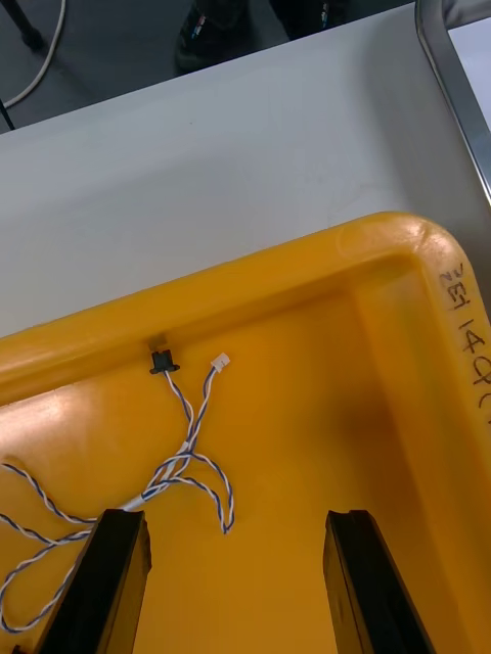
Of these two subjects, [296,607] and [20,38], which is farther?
[20,38]

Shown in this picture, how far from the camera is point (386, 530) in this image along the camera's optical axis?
19.8cm

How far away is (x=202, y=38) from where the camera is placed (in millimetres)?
943

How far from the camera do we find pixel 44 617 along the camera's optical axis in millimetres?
193

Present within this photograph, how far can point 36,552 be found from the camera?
0.194 meters

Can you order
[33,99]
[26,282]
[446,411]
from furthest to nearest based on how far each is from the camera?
[33,99] > [26,282] > [446,411]

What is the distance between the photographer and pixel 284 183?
0.681 ft

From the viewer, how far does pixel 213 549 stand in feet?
0.644

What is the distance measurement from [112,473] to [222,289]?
0.390 ft

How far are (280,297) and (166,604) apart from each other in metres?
0.161

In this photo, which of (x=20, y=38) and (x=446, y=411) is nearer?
(x=446, y=411)

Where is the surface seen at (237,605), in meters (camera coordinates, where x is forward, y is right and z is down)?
(0.196, 0.000, 0.137)

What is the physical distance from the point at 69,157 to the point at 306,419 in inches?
7.06

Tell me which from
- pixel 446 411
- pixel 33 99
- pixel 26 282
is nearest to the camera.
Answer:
pixel 446 411

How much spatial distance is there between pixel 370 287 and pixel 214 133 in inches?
4.43

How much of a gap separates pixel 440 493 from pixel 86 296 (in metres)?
0.192

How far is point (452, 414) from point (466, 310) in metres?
0.040

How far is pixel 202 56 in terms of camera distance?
95.4 cm

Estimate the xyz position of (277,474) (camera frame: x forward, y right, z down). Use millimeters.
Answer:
(198, 20, 73)

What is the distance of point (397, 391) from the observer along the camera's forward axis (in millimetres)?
190

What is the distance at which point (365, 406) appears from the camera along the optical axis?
0.200 meters

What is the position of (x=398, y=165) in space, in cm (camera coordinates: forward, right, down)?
(20.9, 8.4, -8.4)
